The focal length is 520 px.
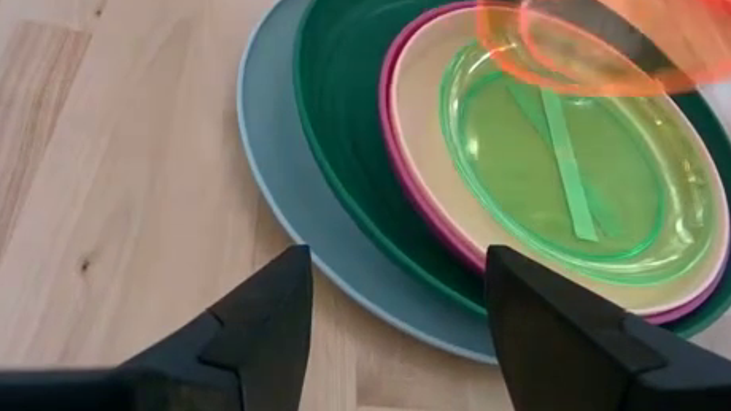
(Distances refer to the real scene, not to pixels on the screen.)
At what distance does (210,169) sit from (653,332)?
20.5 centimetres

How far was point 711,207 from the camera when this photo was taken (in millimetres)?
263

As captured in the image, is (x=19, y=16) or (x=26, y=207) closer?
(x=26, y=207)

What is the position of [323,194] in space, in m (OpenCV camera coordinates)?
(-0.019, -0.005, 0.231)

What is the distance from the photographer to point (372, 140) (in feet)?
0.790

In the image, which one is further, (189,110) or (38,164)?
(189,110)

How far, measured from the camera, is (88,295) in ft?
0.639

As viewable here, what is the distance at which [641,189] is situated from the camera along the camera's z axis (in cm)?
27.5

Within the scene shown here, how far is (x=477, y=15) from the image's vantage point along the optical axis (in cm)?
28.7

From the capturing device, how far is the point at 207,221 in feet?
0.736

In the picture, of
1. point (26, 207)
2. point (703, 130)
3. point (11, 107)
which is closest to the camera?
point (26, 207)

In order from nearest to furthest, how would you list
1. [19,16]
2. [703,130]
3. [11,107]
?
1. [11,107]
2. [19,16]
3. [703,130]

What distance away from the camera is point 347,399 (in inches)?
8.03

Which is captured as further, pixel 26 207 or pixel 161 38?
pixel 161 38

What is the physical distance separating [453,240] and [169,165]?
132mm

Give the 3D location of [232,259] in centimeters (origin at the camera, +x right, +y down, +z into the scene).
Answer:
(-5.7, 2.3, 21.9)

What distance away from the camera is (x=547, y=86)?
0.292 m

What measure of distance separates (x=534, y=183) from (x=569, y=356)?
195 millimetres

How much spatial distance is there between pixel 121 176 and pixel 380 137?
118 millimetres

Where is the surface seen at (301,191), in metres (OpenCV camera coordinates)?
(-0.028, -0.006, 0.227)

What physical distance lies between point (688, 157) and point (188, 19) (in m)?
0.286

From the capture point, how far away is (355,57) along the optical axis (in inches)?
10.62

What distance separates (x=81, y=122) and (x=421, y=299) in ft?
0.567
